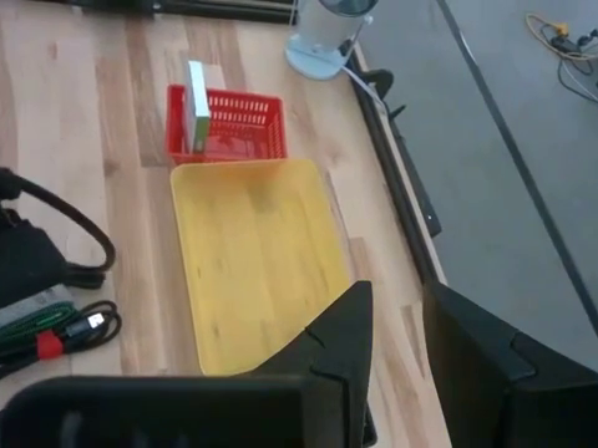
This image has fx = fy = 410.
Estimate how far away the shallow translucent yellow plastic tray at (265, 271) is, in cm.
53.6
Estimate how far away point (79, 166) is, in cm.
50.5
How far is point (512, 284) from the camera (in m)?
1.798
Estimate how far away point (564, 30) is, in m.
2.884
